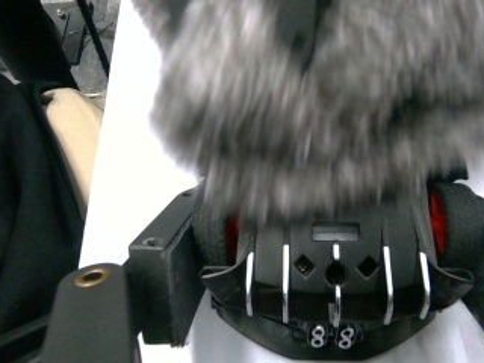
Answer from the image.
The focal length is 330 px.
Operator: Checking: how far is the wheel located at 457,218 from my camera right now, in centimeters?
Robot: It's about 7.2 centimeters away.
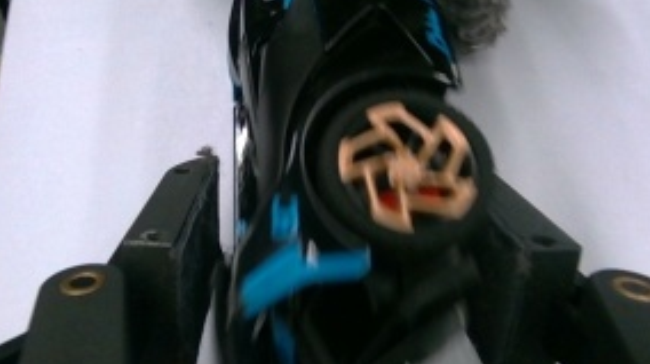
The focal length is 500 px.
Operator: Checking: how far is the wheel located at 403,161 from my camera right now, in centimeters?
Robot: It's about 5.4 centimeters away.
